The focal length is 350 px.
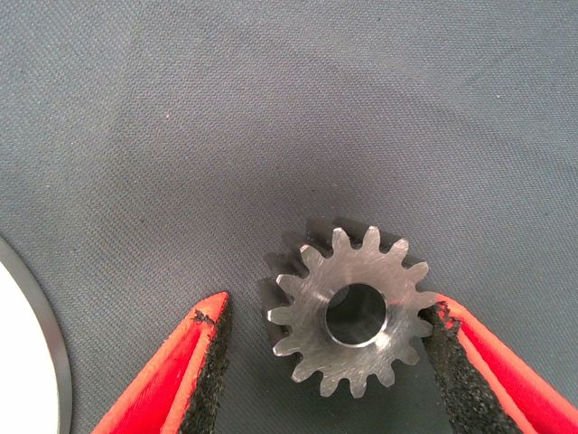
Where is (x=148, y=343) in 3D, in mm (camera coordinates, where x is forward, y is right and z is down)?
(94, -40, 36)

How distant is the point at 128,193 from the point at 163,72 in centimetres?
3.2

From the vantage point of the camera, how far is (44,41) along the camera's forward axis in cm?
8.2

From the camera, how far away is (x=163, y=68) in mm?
88

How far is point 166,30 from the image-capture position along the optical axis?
0.287ft

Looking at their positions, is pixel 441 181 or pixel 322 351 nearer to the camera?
pixel 322 351

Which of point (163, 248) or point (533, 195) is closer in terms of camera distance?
point (163, 248)

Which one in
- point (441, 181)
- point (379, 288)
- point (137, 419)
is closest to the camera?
point (137, 419)

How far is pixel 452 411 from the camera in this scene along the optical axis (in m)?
0.078

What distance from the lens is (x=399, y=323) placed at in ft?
0.282

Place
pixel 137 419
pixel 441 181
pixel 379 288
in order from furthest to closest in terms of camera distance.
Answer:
pixel 441 181
pixel 379 288
pixel 137 419

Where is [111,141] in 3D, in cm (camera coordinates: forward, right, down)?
(8.7, -4.6, -1.8)

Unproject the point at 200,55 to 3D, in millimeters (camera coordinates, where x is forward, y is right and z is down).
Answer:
(90, -24, -41)

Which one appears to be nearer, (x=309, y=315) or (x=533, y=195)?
(x=309, y=315)

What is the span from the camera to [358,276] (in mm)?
81

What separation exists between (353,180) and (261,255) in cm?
3.4

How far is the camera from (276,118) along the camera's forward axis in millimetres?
95

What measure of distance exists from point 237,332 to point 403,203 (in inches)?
2.43

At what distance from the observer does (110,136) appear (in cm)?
8.7

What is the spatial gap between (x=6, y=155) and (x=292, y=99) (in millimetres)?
72

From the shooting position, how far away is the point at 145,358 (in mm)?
94

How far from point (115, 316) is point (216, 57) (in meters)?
0.074

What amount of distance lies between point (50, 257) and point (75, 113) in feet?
0.120
